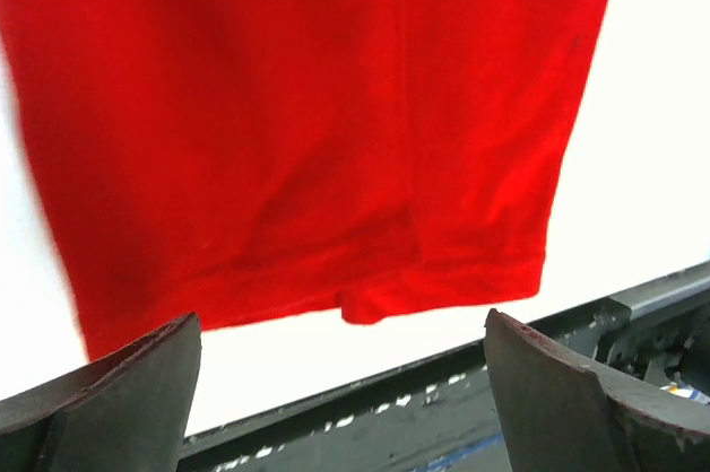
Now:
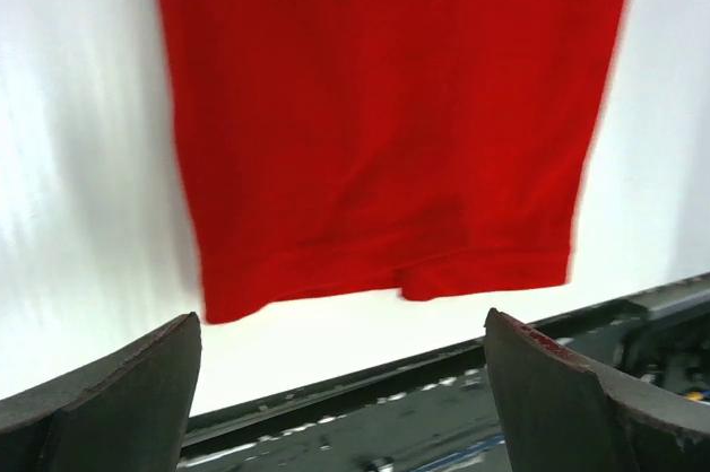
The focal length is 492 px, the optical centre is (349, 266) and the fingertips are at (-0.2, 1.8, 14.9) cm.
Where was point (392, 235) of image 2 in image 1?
[329, 253]
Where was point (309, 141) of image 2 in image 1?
[214, 149]
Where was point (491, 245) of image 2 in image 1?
[449, 257]
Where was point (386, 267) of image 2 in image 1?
[324, 288]
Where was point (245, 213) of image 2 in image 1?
[136, 240]
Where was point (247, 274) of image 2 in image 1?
[145, 310]
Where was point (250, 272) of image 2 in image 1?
[150, 307]
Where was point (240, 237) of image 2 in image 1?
[132, 268]
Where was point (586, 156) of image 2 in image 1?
[563, 149]
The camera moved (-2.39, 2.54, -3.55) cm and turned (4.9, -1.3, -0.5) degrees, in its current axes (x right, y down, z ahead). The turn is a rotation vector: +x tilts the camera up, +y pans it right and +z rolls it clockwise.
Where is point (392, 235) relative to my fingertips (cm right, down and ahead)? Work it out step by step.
Same point in image 1: (329, 253)
Lens distortion: small
With the camera's turn undone = (329, 253) rotated by (-4.9, 1.3, 0.5) degrees = (340, 295)
Disparity in y = 295 - 235 = 60 px
Pixels from centre = 295 - 266 = 29 px
Depth = (focal length * move down - pixels from centre * move ahead) / disparity = (492 * 2.54 - 29 * (-3.55)) / 60 = (1249.68 - (-102.95)) / 60 = 1352.63 / 60 = 22.5 cm
Right of the camera = (x - centre x) * depth / focal length = (392 - 349) * 22.5 / 492 = 2.0 cm
Down from the camera = (y - centre y) * depth / focal length = (235 - 266) * 22.5 / 492 = -1.4 cm
From the fingertips = (right, down, depth) - fingertips = (2.0, -1.4, 22.5) - (-0.2, 1.8, 14.9) = (2.2, -3.2, 7.6) cm
Would the fingertips close on that exact spot? no
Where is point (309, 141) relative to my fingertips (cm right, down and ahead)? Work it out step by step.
Same point in image 1: (214, 149)
Lens distortion: small
With the camera's turn undone = (214, 149) rotated by (-4.9, 1.3, 0.5) degrees = (229, 192)
Disparity in x = 229 - 309 = -80 px
Pixels from centre = 229 - 349 = -120 px
Depth = (focal length * move right - pixels from centre * move ahead) / disparity = (492 * (-2.39) - (-120) * (-3.55)) / (-80) = (-1175.88 - 426) / (-80) = -1601.88 / (-80) = 20.0 cm
Right of the camera = (x - centre x) * depth / focal length = (309 - 349) * 20.0 / 492 = -1.6 cm
Down from the camera = (y - centre y) * depth / focal length = (141 - 266) * 20.0 / 492 = -5.1 cm
From the fingertips = (right, down, depth) - fingertips = (-1.6, -5.1, 20.0) - (-0.2, 1.8, 14.9) = (-1.4, -6.9, 5.1) cm
Would the fingertips close on that exact spot? no
